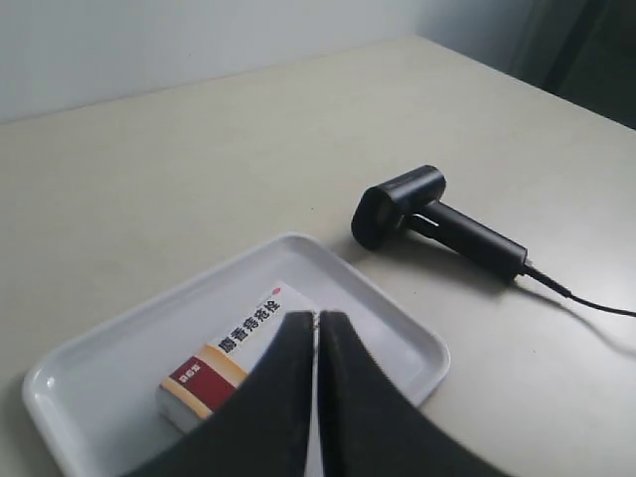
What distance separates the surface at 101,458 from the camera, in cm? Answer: approximately 29.6 cm
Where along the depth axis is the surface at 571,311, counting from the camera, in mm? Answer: approximately 440 mm
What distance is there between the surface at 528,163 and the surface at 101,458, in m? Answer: approximately 0.575 m
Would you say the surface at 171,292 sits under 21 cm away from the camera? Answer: no
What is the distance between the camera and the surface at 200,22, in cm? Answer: approximately 65.8 cm
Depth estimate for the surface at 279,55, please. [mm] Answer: approximately 786 mm
